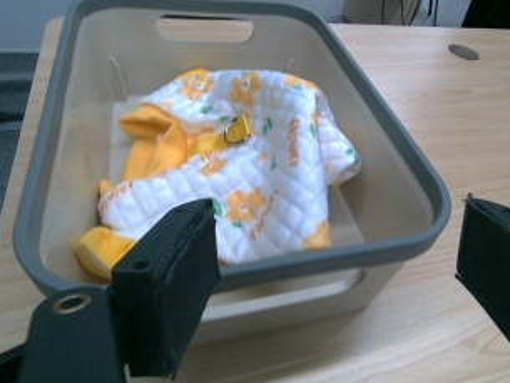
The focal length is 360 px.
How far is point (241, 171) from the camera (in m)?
0.232
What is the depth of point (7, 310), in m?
0.200
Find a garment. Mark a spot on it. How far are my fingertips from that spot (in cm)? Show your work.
Where the fingertips would meet: pixel (332, 224), depth ≈ 11.4 cm
Garment: pixel (265, 176), depth ≈ 22.7 cm
Forward = object depth - fingertip depth = 22.7 - 11.4 = 11.3 cm
Right of the fingertips ≈ -3.2 cm
Down from the fingertips ≈ -2.3 cm
Straight-line distance = √(forward² + right² + down²) = √(11.3² + (-3.2)² + (-2.3)²) = 12.0 cm
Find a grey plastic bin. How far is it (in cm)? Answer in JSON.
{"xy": [117, 61], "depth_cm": 30.7}
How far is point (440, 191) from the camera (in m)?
0.188
